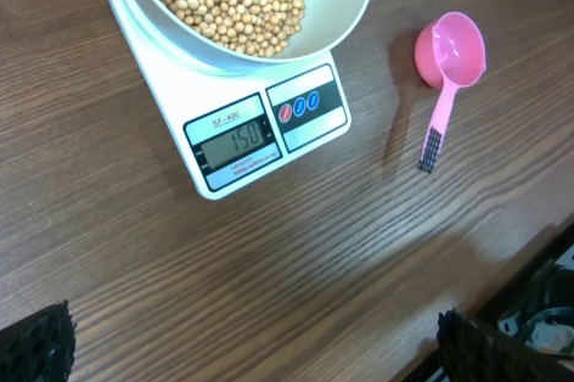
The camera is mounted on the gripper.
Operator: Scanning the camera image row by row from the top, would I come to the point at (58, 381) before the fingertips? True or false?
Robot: False.
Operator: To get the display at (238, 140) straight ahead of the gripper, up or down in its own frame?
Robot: down
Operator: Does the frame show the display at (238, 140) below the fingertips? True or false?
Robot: False.
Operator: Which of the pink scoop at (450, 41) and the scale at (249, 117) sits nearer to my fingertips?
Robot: scale
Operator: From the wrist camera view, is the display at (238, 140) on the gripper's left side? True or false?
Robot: True.
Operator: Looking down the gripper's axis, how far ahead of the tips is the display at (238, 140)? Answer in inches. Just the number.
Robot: 8.5
